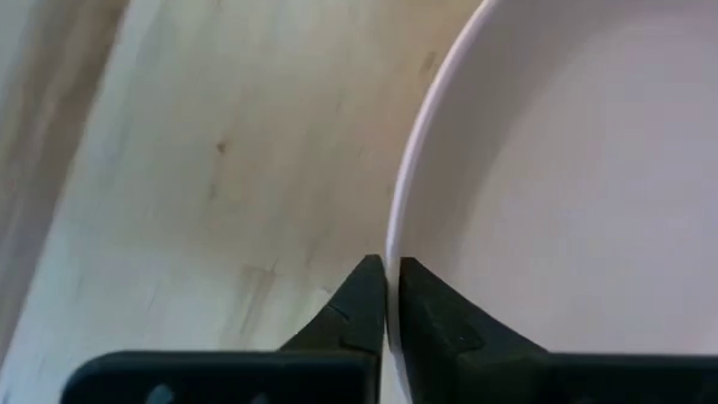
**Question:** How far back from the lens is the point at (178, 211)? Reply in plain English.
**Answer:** Seen from the camera, the point at (178, 211) lies at a depth of 0.104 metres.

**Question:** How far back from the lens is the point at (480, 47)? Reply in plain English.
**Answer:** The distance between the lens and the point at (480, 47) is 0.102 metres.

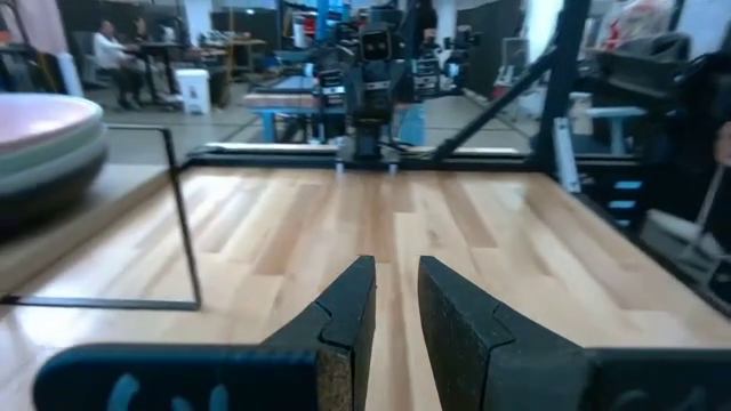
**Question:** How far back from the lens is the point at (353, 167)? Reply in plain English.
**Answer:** Seen from the camera, the point at (353, 167) lies at a depth of 0.757 metres.

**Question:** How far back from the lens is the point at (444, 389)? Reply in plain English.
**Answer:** The distance between the lens and the point at (444, 389) is 0.081 metres.

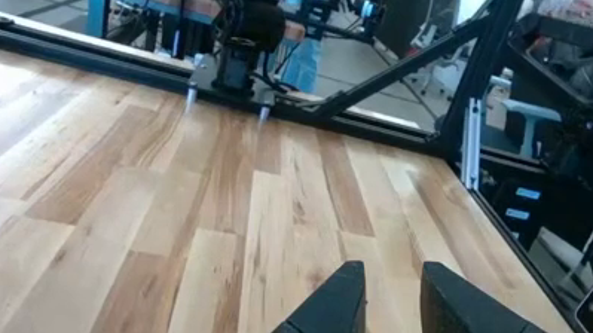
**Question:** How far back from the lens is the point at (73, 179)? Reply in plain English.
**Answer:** Seen from the camera, the point at (73, 179) lies at a depth of 0.457 metres.

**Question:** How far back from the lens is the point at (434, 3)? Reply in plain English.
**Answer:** The distance between the lens and the point at (434, 3) is 4.117 metres.

